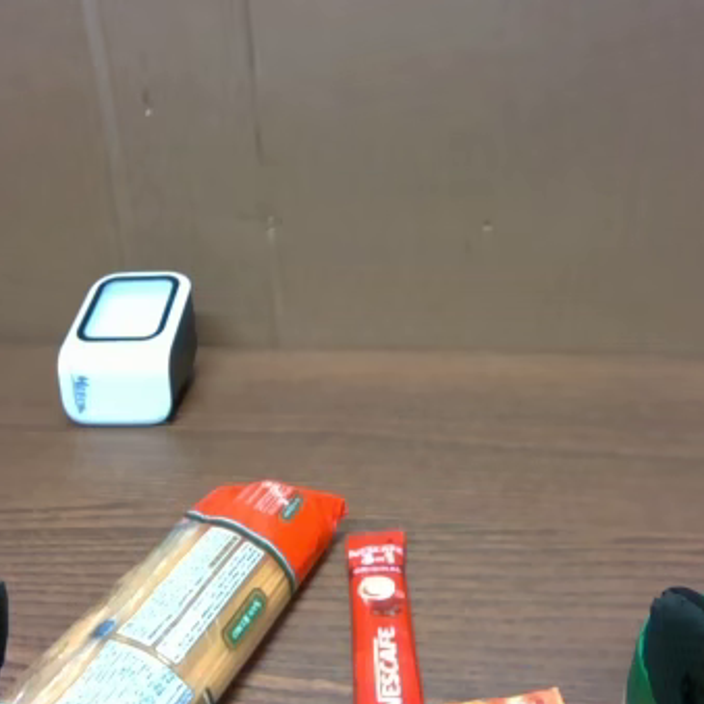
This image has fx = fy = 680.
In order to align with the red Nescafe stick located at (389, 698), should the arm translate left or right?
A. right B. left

A. right

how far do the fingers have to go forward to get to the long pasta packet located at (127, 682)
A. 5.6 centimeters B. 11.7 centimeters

B. 11.7 centimeters

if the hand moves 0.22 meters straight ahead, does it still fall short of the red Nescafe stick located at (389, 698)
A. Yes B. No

B. No

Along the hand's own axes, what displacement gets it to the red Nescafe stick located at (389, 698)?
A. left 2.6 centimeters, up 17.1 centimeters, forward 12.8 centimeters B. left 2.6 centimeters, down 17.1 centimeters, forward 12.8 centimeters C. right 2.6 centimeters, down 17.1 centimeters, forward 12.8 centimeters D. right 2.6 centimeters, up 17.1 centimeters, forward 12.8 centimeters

C. right 2.6 centimeters, down 17.1 centimeters, forward 12.8 centimeters

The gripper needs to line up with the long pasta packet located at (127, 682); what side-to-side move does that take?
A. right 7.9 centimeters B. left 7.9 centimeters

B. left 7.9 centimeters

